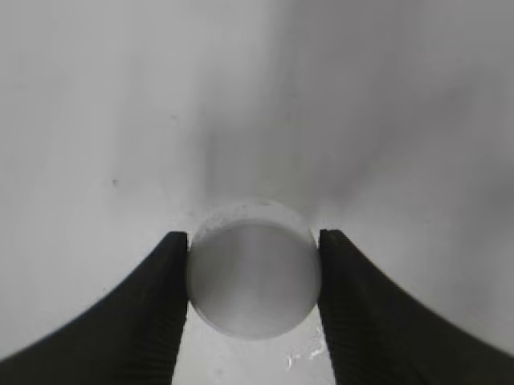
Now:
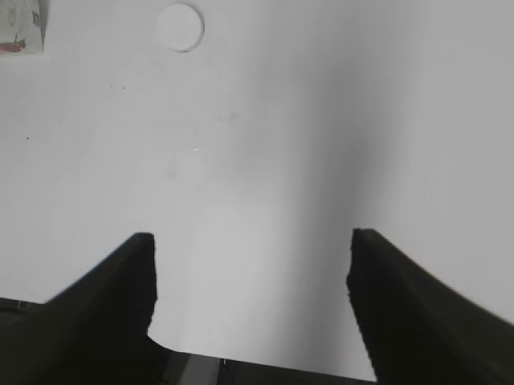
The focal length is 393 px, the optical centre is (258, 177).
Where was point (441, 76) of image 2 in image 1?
out of view
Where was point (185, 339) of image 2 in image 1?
out of view
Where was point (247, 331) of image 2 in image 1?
out of view
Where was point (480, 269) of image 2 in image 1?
out of view
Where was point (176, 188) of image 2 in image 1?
out of view
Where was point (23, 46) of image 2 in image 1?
out of view
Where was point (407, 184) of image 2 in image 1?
out of view
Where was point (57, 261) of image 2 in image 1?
out of view
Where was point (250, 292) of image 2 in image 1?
out of view
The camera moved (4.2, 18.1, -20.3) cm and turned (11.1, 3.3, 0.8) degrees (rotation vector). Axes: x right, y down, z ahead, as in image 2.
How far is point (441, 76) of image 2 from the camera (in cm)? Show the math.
In image 1: out of view, so can't triangulate
Depth ≈ 34.1 cm
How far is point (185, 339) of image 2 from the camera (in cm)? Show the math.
In image 1: out of view, so can't triangulate
Depth ≈ 37.3 cm
